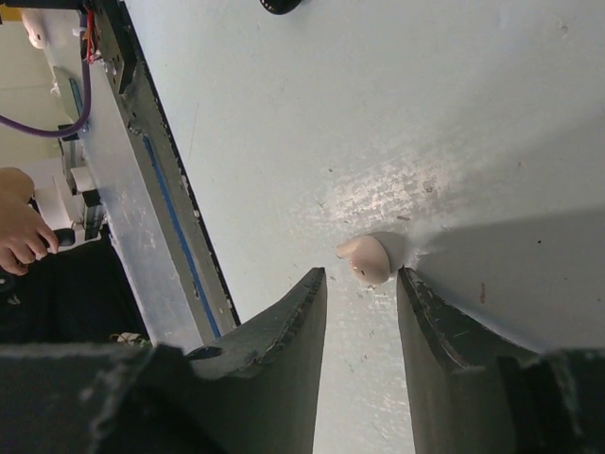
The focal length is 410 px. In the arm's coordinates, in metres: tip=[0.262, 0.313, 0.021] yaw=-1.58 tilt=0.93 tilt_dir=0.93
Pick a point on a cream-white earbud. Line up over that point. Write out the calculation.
Cream-white earbud: at (362, 250)
Where the gripper would land: (378, 268)
Offset right in the picture ≈ -0.010 m
Offset up in the picture ≈ 0.004 m
Picture right, in the arm's axes = (cos(yaw), sin(yaw)) = (cos(-1.58), sin(-1.58)) = (-0.009, -1.000)
Picture up, in the arm's axes = (-sin(yaw), cos(yaw)) = (1.000, -0.009)
Move = offset right × picture right + offset up × picture up = -0.010 × (-0.009, -1.000) + 0.004 × (1.000, -0.009) = (0.004, 0.010) m
New position = tip + move = (0.262, 0.313) + (0.004, 0.010) = (0.266, 0.323) m
Length of the move = √(0.004² + 0.010²) = 0.011 m
Lined up before moving (within 0.02 m)? 0.011 < 0.02, so yes
